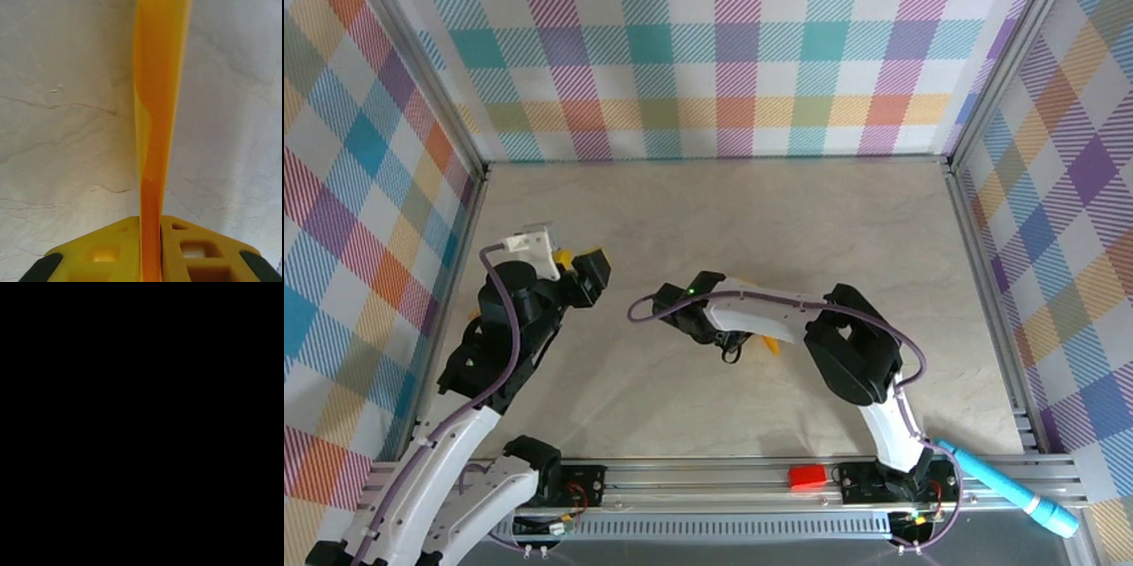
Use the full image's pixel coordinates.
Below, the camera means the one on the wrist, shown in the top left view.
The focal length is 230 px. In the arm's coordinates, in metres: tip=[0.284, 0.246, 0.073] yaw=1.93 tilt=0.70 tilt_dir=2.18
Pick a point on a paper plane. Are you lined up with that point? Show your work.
Paper plane: pixel (158, 88)
Going straight down, the gripper lands at: (86, 179)
Gap right in the picture ≈ 0.056 m
Gap up in the picture ≈ 0.049 m
Picture right, in the arm's axes = (cos(yaw), sin(yaw)) = (cos(1.93), sin(1.93)) = (-0.352, 0.936)
Picture up, in the arm's axes = (-sin(yaw), cos(yaw)) = (-0.936, -0.352)
Move = gap right × picture right + gap up × picture up = 0.056 × (-0.352, 0.936) + 0.049 × (-0.936, -0.352) = (-0.066, 0.035) m
New position = tip + move = (0.284, 0.246) + (-0.066, 0.035) = (0.218, 0.281) m
Length of the move = √((-0.066)² + 0.035²) = 0.075 m
Lined up (within 0.02 m)? 0.075 ≥ 0.02, so no
